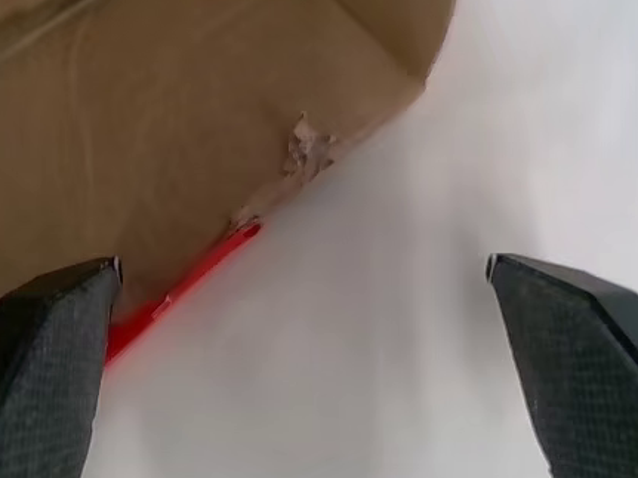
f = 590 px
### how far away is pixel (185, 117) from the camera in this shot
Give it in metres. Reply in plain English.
The depth of pixel (185, 117) is 0.114 metres.

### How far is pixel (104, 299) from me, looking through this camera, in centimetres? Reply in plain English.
Pixel (104, 299) appears at a camera distance of 9.4 centimetres.

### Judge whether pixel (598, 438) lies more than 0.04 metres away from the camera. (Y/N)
Y

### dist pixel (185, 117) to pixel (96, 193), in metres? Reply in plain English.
The distance from pixel (185, 117) to pixel (96, 193) is 0.023 metres.

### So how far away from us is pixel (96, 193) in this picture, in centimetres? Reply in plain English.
Pixel (96, 193) lies at roughly 10.6 centimetres from the camera.

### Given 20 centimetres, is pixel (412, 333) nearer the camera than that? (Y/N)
Y

